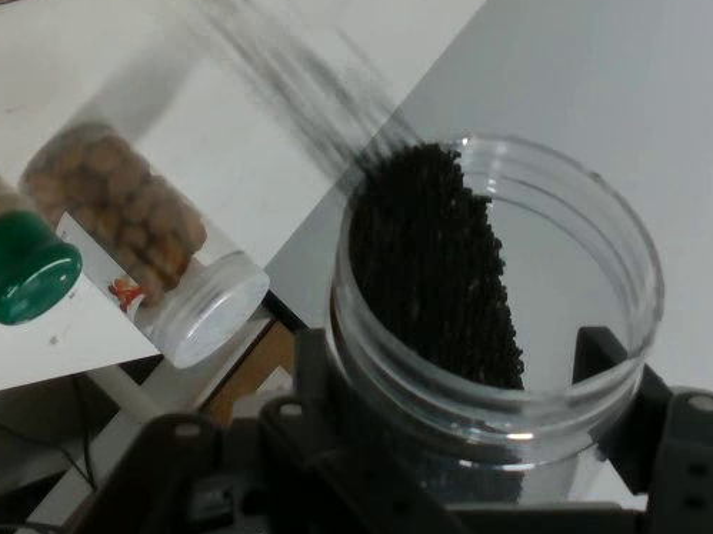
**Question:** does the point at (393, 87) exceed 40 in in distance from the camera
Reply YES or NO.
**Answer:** NO

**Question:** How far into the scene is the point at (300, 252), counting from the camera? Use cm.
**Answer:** 113.6 cm from the camera.

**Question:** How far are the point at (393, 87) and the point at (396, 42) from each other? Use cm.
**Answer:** About 7.6 cm.

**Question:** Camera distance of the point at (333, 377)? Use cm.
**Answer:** I'd say 16.5 cm.

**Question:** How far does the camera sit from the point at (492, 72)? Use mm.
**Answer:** Depth: 1009 mm.

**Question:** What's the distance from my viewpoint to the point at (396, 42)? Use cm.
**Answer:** 69.3 cm or so.

